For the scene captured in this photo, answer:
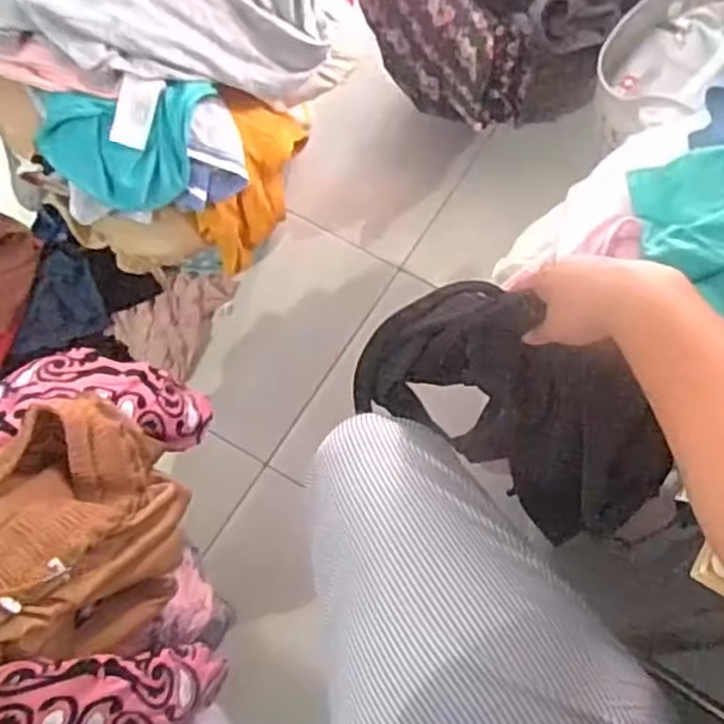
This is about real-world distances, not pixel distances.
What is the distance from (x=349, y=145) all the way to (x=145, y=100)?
535mm

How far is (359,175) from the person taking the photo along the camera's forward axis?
1.243 m

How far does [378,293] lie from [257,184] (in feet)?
1.432

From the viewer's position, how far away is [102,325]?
1.188 meters

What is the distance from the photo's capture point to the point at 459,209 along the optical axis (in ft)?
4.046

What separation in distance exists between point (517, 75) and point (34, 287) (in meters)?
0.773

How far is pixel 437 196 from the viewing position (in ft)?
4.099

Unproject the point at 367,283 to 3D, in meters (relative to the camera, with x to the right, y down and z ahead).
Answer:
(0.011, -0.127, 1.263)

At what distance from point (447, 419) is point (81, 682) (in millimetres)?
432

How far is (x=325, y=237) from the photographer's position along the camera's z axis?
49.86 inches

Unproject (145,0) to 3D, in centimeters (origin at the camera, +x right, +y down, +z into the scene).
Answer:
(-19.1, -31.9, 71.1)

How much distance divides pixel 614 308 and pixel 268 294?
854mm

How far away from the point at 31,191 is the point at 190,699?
23.65 inches

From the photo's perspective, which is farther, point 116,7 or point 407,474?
point 116,7

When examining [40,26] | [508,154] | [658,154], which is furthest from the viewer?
[508,154]

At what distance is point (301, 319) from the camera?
4.132 ft

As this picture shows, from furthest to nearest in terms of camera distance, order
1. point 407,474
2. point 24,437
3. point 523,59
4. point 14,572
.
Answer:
1. point 523,59
2. point 407,474
3. point 24,437
4. point 14,572

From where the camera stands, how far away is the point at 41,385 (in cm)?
62.7

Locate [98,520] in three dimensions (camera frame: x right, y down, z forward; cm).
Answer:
(-18.4, 11.2, 52.4)

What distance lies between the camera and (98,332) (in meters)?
1.183

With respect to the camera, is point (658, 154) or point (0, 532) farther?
point (658, 154)

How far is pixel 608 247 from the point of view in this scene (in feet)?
2.309

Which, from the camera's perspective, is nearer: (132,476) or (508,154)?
(132,476)
